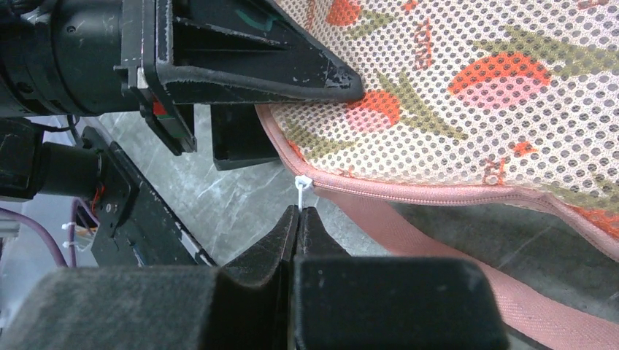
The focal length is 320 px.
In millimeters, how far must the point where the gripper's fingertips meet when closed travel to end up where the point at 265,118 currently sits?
51

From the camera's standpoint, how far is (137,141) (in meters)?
0.39

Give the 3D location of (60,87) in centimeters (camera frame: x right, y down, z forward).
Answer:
(-12.0, -4.0, 14.7)

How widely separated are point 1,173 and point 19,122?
0.180 ft

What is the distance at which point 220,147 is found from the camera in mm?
205

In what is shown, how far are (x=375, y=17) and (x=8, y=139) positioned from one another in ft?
1.23

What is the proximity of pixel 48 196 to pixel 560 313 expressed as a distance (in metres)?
0.68

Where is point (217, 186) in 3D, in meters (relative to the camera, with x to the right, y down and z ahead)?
(-0.087, 0.011, 0.281)

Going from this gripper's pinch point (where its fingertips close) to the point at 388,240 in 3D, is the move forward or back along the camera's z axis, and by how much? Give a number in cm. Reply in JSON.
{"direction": "forward", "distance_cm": 3.0}

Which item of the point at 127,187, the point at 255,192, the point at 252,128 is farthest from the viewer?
the point at 127,187

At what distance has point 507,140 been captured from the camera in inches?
4.22

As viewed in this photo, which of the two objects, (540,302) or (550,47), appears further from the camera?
(540,302)

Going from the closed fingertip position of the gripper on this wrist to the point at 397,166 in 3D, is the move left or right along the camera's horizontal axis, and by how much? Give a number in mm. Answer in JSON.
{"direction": "right", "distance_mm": 37}

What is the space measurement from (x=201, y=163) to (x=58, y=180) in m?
0.20

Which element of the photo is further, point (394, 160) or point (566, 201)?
point (394, 160)

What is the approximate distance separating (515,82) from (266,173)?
0.589ft

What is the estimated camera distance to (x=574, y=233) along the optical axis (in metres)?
0.14

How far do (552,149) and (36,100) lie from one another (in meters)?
0.22

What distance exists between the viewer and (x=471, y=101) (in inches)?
4.56

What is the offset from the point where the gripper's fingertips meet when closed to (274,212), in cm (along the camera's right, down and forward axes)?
(-2.5, 1.1, 8.9)

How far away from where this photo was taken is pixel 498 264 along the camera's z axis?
0.493ft

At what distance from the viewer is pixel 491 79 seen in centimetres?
11.4

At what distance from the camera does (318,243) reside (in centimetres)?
9.5

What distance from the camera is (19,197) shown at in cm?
33.2

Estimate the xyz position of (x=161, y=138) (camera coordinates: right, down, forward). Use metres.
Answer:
(-0.077, -0.017, 0.157)

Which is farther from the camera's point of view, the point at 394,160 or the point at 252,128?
the point at 252,128

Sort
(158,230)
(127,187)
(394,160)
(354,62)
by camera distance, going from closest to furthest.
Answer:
(394,160), (354,62), (158,230), (127,187)
